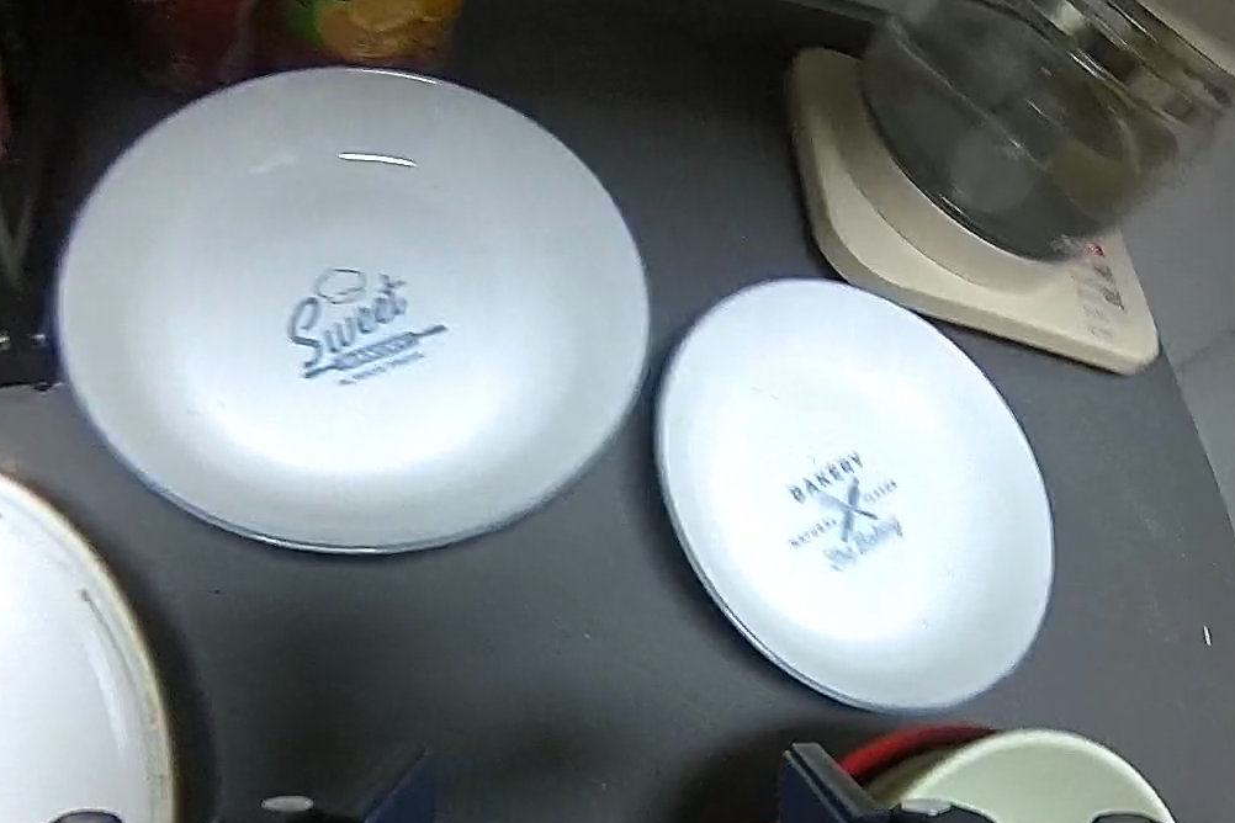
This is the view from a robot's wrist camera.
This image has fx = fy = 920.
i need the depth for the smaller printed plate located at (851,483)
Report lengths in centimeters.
Maybe 35.9 cm.
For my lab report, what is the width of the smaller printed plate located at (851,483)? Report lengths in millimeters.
I'd put it at 177 mm.
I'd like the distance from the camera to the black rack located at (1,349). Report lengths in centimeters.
24.9 cm, roughly.
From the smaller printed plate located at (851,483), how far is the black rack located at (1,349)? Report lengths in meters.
approx 0.320 m
